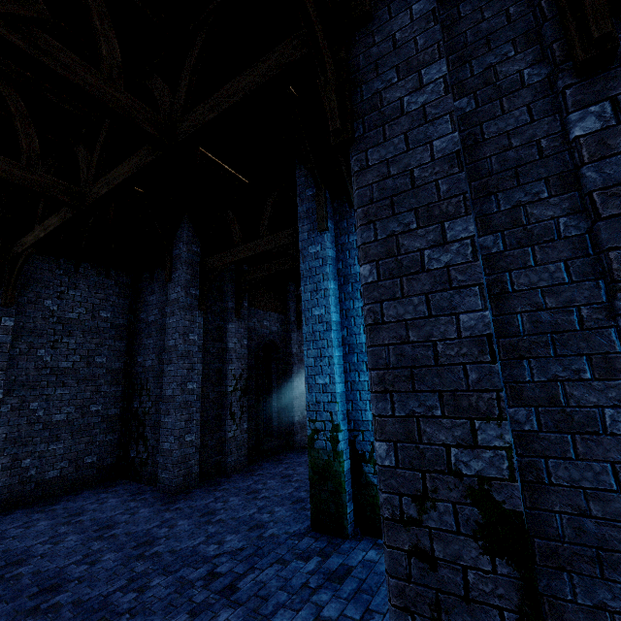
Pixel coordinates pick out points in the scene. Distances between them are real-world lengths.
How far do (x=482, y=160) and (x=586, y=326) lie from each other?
1716 millimetres

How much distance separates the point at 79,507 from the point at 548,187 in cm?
1135

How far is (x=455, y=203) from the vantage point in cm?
254

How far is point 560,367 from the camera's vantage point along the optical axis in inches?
94.7

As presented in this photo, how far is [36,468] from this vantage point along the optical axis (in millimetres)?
8656

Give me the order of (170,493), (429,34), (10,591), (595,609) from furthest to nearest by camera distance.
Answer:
(170,493)
(10,591)
(429,34)
(595,609)

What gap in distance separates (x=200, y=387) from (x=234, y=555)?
5122 mm

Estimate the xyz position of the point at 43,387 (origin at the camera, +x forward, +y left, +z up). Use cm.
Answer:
(905, 780, -225)

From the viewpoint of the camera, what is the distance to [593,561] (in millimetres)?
2148

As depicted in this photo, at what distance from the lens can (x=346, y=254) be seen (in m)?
7.06

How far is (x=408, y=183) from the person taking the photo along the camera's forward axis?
278 centimetres

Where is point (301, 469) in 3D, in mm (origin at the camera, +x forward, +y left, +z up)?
(10453, 310, -5341)

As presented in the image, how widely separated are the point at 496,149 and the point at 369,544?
6356 mm

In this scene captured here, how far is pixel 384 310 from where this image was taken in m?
2.72

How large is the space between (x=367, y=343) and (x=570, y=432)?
5.32 feet

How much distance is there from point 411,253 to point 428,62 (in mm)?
1821

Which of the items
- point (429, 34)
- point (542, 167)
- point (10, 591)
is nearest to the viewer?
point (542, 167)

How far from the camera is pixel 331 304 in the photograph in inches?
266

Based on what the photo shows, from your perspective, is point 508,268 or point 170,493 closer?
point 508,268

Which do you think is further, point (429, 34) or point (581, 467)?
point (429, 34)

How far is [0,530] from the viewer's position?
6883 mm

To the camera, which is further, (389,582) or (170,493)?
(170,493)

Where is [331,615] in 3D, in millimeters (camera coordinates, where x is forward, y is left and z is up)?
(3992, -268, -3924)
